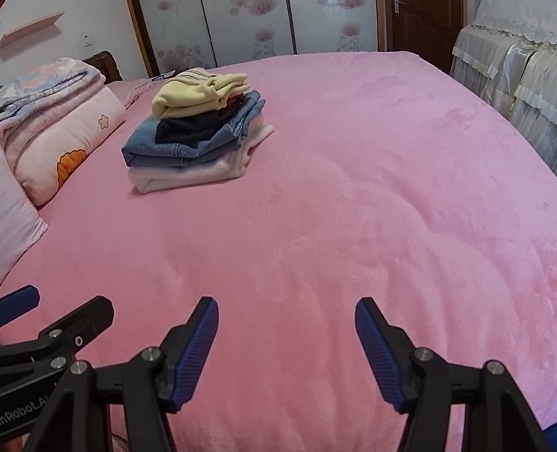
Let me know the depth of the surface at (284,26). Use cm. Approximately 172 cm.
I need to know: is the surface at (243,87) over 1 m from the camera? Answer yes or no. no
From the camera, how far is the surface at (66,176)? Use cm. Looks like 71 cm.
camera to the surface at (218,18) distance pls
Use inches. The surface at (218,18) sits about 67 in away.
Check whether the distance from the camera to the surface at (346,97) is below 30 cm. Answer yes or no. no
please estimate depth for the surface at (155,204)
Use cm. 51 cm or so.
